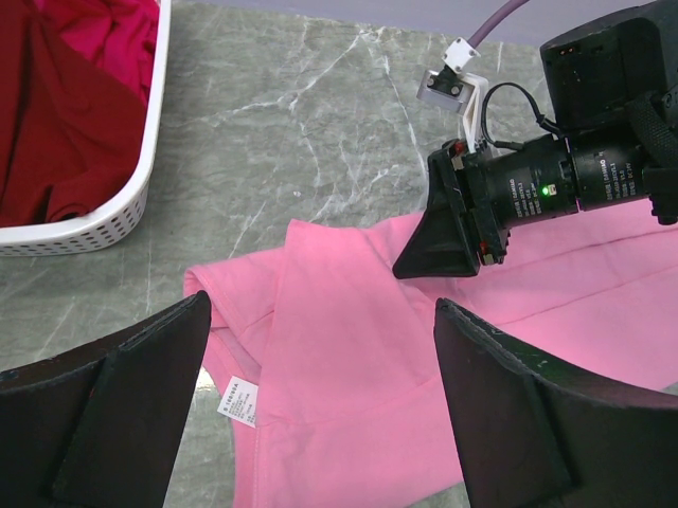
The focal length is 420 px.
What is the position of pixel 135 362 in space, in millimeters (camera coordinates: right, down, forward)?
(-47, 25, 96)

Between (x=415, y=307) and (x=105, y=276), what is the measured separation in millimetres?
280

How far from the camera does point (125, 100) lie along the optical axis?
0.373 meters

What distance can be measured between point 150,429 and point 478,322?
0.091 m

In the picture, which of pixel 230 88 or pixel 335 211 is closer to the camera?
pixel 335 211

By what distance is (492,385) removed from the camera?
0.094m

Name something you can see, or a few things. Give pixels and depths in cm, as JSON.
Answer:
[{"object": "white label", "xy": [238, 400], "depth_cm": 33.4}]

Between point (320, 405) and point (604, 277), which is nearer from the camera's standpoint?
point (320, 405)

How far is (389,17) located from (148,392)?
0.585m

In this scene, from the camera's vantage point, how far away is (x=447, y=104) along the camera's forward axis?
1.006 ft

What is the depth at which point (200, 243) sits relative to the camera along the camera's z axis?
15.27 inches

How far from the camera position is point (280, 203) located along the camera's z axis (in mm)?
421

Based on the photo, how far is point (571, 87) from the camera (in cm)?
25.5

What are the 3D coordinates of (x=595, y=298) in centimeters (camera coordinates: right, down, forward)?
(27.9, 4.6, 44.4)

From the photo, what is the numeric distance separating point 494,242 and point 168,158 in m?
0.320

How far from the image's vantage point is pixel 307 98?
48.2cm

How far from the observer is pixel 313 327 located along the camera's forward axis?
366 millimetres

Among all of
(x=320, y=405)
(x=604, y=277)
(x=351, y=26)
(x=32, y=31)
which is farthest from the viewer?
(x=351, y=26)
